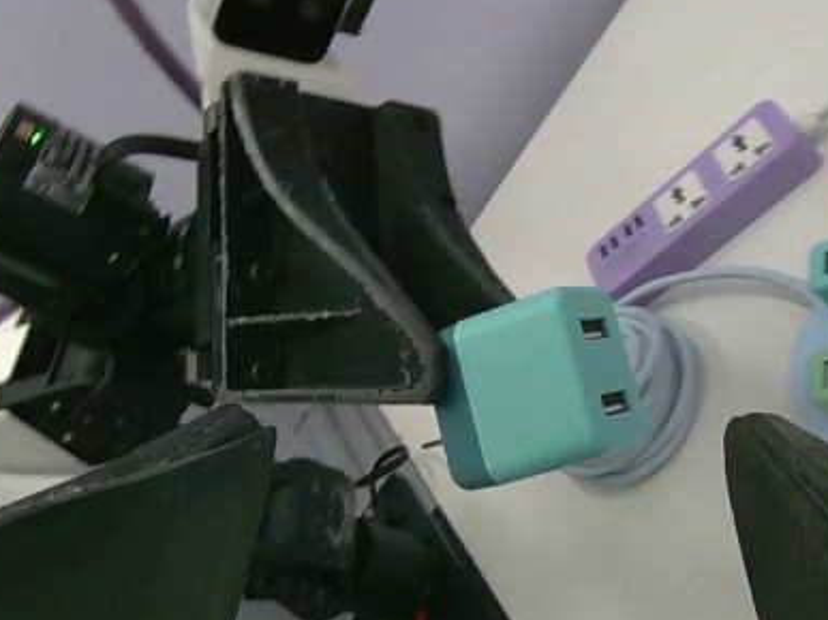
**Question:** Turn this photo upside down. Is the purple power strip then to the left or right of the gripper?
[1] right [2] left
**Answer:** 2

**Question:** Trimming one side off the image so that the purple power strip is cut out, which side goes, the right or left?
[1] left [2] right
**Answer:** 2

